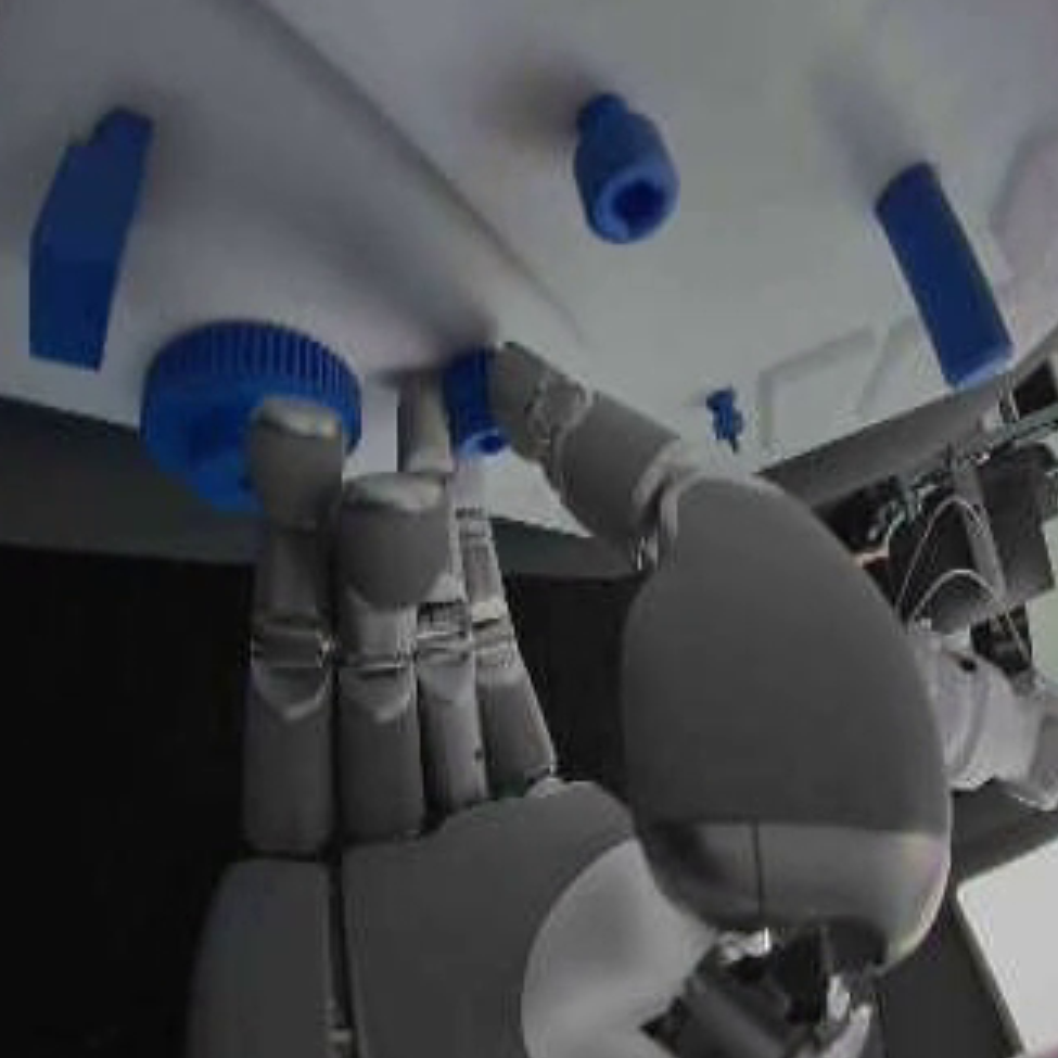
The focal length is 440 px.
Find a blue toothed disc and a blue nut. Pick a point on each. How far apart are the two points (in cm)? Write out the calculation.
Blue toothed disc: pixel (219, 402), depth ≈ 8.1 cm
Blue nut: pixel (626, 167), depth ≈ 4.5 cm
Gap in the image plane ≈ 8.7 cm
Depth gap = 8.1 - 4.5 = 3.6 cm
Distance = sqrt(gap in the image plane^2 + depth gap^2) = sqrt(8.7^2 + 3.6^2) = 9.4 cm
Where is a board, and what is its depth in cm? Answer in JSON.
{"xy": [447, 50], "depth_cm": 3.9}
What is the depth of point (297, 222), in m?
0.065
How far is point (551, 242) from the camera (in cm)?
7.3
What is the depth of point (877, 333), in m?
0.152
